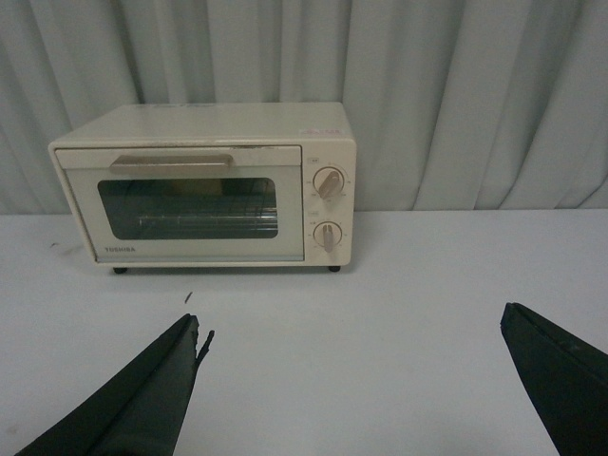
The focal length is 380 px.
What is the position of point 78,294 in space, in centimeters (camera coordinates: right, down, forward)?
(-30.6, 8.4, 50.7)

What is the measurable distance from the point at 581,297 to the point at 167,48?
0.666 metres

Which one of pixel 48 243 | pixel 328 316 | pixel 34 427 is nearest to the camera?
pixel 34 427

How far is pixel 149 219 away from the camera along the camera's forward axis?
47.8 centimetres

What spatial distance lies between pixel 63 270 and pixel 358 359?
0.451 m

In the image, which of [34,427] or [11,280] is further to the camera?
[11,280]

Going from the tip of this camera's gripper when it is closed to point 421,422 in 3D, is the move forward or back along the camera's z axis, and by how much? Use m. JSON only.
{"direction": "forward", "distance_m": 0.248}

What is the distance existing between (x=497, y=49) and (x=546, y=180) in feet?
0.798

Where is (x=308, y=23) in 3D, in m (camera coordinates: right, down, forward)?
(0.005, -0.290, 0.520)

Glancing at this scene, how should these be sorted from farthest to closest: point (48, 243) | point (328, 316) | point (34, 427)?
point (48, 243) → point (328, 316) → point (34, 427)

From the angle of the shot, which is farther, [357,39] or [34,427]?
[357,39]

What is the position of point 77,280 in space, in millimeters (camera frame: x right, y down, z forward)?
(-323, 68, 534)

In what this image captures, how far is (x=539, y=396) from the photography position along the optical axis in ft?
0.281

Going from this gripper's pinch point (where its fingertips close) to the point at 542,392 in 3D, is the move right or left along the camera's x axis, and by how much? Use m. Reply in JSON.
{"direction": "right", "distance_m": 0.047}

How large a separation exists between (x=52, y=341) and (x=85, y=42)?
1.322 feet

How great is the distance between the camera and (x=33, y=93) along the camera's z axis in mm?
568

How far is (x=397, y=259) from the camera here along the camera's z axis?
1.938ft

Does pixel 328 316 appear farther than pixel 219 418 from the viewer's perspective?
Yes

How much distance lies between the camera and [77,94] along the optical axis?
0.563 metres

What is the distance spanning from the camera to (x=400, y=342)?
434mm

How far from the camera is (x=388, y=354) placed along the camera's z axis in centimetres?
41.8

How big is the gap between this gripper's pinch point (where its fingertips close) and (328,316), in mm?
382

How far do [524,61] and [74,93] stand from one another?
2.219 feet

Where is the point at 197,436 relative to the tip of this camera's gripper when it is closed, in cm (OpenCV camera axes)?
(-10.5, 16.1, 23.7)

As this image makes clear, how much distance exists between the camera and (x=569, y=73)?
0.552 meters

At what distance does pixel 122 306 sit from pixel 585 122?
737 millimetres

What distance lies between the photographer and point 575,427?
0.255ft
